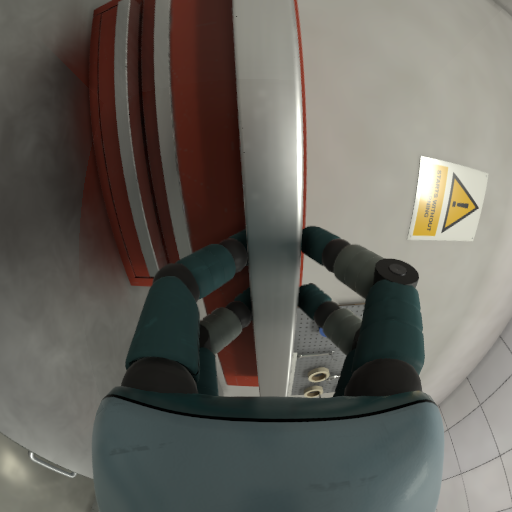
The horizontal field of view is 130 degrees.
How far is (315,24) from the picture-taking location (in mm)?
378

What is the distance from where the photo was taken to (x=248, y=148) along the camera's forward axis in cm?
7.7

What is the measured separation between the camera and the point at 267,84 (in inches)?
2.54

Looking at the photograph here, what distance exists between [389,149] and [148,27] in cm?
67.6

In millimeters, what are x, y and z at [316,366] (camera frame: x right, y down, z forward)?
(306, 559, 1018)

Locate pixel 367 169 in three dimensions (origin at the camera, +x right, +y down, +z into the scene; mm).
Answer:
(335, -260, 586)

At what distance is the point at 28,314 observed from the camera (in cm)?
17.6

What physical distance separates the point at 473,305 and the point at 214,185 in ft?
4.87

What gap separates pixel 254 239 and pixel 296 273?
2.6 centimetres

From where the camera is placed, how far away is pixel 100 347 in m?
0.32

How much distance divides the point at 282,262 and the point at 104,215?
39.4 cm

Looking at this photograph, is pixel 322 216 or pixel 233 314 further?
pixel 322 216

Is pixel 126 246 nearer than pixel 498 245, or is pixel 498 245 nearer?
pixel 126 246

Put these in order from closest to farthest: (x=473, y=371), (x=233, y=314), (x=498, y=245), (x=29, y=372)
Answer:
1. (x=233, y=314)
2. (x=29, y=372)
3. (x=498, y=245)
4. (x=473, y=371)

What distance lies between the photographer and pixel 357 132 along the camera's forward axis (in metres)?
0.54

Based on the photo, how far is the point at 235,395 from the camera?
126.0 cm

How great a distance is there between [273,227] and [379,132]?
0.66m

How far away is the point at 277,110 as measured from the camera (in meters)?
0.07

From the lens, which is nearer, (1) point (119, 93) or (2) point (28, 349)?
(2) point (28, 349)

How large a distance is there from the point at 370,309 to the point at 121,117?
36.7cm

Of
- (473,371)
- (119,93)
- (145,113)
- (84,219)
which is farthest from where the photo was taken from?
(473,371)

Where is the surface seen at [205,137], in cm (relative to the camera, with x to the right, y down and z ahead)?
(-2.6, -6.2, 10.5)

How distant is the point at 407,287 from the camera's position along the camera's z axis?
61mm
